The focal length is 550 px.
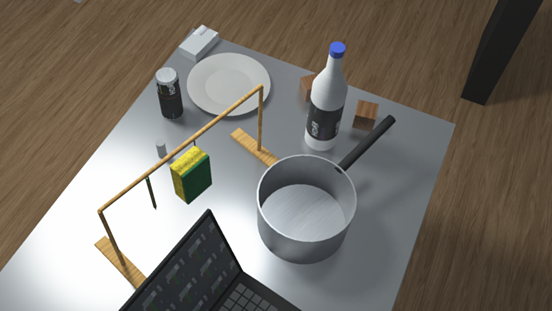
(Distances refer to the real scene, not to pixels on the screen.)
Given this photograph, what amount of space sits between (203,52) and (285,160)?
0.46m

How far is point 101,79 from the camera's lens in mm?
2316

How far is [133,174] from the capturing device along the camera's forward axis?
49.10 inches

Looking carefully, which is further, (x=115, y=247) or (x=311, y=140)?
(x=311, y=140)

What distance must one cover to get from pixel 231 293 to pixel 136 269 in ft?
0.65

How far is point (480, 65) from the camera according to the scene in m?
2.18

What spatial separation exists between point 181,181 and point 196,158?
5.1 centimetres

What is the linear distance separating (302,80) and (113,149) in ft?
1.58

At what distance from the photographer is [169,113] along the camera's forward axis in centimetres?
131.2

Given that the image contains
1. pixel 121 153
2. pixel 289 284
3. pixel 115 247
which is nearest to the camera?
pixel 115 247

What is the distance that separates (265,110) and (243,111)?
0.06 m

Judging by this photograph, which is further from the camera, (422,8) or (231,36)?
(422,8)

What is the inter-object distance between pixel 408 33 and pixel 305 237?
165.7 centimetres

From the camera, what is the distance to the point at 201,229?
0.98 meters

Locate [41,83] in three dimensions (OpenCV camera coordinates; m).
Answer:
(-0.969, -0.297, 2.288)

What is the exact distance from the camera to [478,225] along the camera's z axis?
6.591ft

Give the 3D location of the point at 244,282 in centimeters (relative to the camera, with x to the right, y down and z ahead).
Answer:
(-6.2, 25.3, 110.4)

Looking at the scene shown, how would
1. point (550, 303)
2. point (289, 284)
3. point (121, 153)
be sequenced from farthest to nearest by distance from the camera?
point (550, 303), point (121, 153), point (289, 284)

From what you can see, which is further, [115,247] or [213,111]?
[213,111]

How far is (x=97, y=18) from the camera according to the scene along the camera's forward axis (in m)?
2.52

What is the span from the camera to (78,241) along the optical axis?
1.15m

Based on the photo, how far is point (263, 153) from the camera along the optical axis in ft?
4.20

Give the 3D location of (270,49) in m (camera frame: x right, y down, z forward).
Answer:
(-0.023, -0.472, 2.459)
